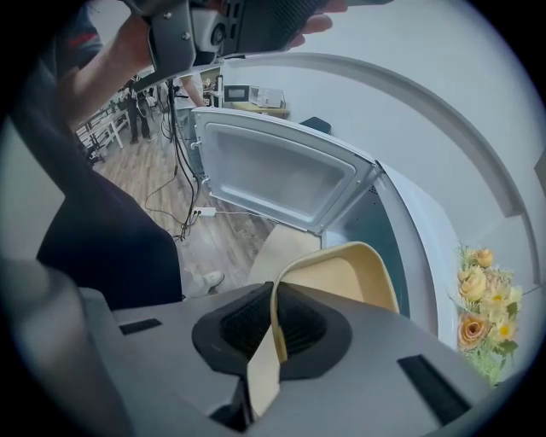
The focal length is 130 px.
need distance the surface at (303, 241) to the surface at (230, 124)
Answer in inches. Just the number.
13.0
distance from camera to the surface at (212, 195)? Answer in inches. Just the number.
14.5
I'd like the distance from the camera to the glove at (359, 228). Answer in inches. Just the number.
not in the image
